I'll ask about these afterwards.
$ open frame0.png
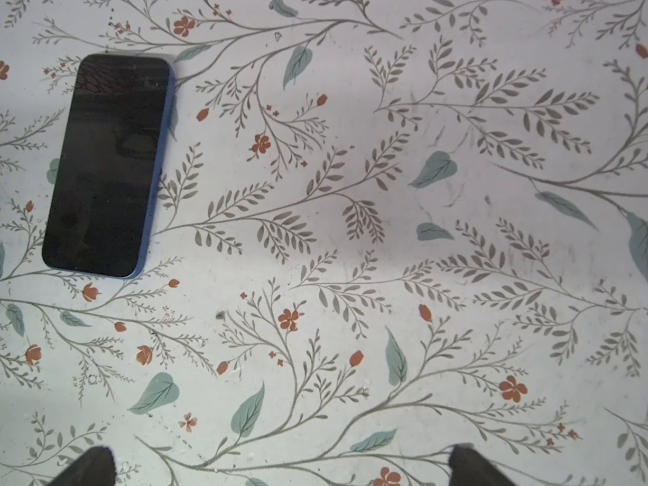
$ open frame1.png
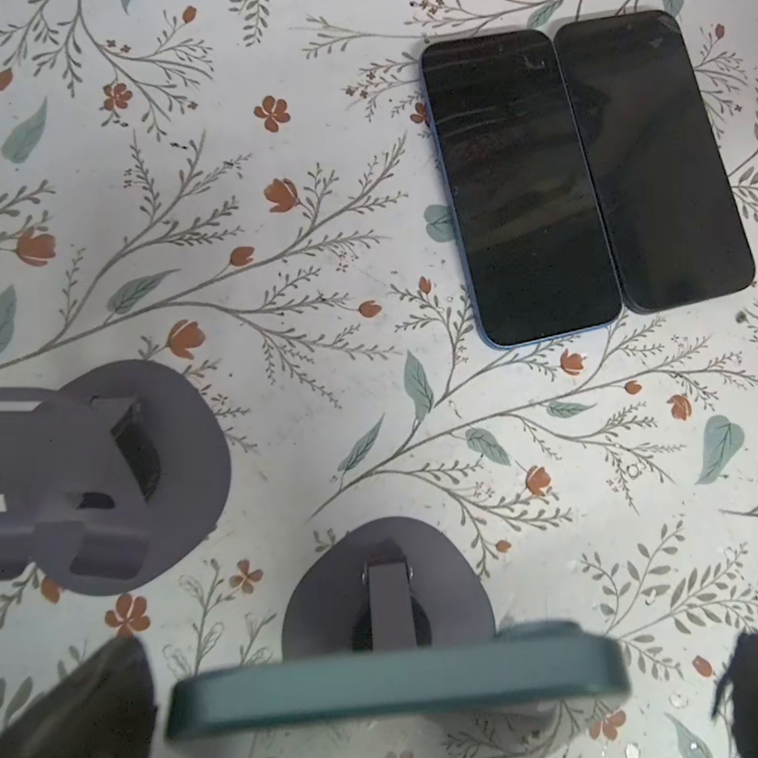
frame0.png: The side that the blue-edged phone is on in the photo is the left.
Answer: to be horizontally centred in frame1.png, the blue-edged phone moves left.
